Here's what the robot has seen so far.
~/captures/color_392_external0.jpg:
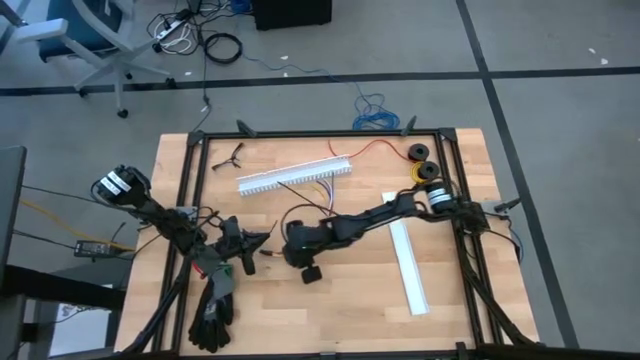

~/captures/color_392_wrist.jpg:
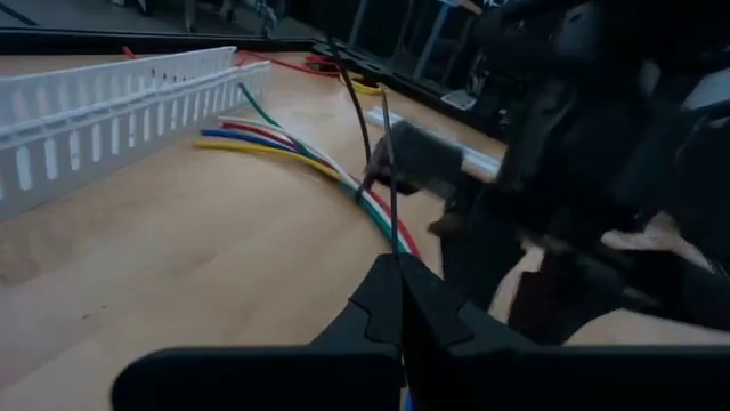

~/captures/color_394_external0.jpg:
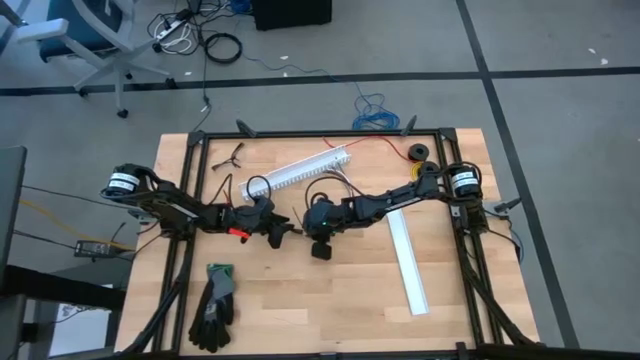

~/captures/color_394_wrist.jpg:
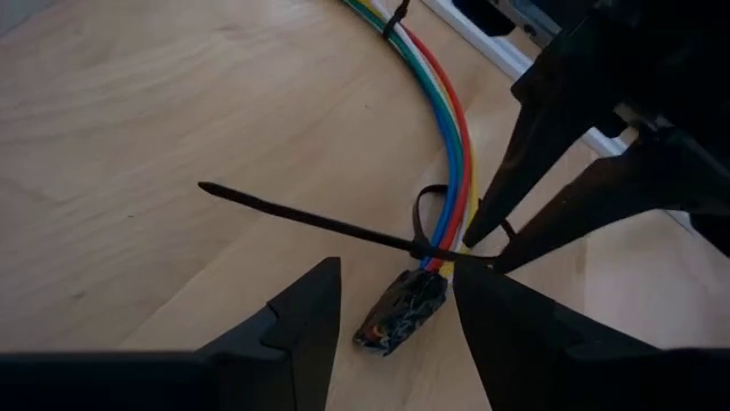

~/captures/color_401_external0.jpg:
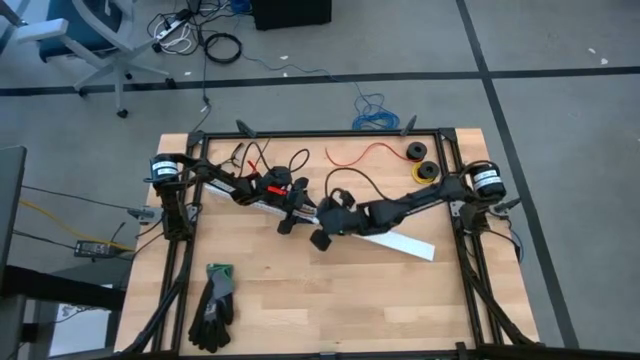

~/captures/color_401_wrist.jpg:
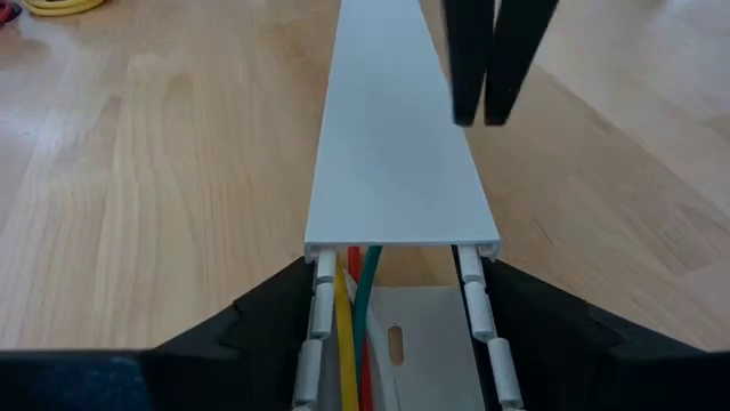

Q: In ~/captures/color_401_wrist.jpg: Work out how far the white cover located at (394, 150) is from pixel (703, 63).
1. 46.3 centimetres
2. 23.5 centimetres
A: 2. 23.5 centimetres
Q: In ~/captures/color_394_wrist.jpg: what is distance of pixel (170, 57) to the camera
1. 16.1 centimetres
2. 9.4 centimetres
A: 1. 16.1 centimetres
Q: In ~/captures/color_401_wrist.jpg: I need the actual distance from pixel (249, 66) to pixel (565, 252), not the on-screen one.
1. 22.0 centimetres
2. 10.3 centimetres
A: 1. 22.0 centimetres
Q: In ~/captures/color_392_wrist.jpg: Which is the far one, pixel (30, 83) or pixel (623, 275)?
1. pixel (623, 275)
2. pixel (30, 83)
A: 2. pixel (30, 83)
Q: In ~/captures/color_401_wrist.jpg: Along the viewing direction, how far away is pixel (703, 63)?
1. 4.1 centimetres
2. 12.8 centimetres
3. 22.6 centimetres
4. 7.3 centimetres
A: 3. 22.6 centimetres
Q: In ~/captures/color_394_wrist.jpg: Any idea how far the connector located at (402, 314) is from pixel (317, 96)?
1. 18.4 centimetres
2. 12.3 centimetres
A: 2. 12.3 centimetres
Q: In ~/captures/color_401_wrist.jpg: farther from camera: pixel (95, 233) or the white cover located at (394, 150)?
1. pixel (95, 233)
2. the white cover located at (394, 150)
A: 1. pixel (95, 233)
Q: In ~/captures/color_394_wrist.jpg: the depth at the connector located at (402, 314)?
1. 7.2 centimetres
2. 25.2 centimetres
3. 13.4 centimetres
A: 3. 13.4 centimetres
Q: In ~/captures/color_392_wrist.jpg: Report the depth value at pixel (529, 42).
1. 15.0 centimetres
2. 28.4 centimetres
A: 1. 15.0 centimetres
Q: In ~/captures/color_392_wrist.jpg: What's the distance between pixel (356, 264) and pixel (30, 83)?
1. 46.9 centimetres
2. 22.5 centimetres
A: 2. 22.5 centimetres
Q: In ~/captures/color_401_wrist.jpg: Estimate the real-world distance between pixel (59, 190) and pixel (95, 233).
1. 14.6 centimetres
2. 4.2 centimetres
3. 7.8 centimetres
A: 2. 4.2 centimetres
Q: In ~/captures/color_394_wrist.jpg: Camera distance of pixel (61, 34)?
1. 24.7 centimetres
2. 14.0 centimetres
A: 2. 14.0 centimetres
